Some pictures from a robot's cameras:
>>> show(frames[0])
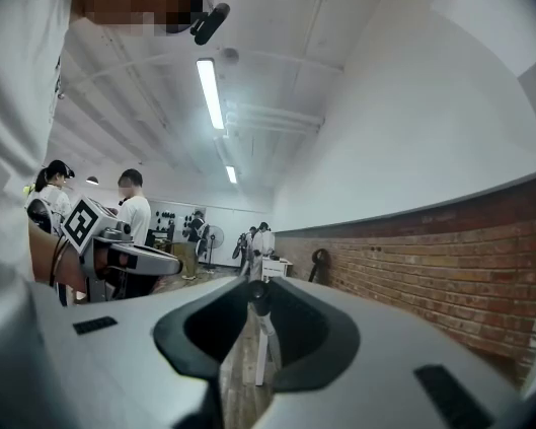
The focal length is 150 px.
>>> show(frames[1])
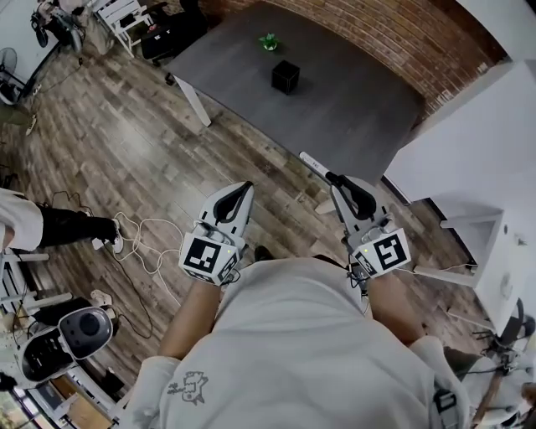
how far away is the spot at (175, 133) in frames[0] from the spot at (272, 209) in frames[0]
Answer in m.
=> 3.65
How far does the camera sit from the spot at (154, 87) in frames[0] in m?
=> 1.64
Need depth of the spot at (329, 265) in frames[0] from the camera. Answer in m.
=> 1.68
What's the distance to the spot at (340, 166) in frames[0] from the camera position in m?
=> 1.40
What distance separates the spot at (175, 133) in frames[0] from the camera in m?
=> 2.95
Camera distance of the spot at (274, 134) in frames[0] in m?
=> 2.65
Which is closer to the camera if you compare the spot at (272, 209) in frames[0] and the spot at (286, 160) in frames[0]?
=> spot at (286, 160) in frames[0]
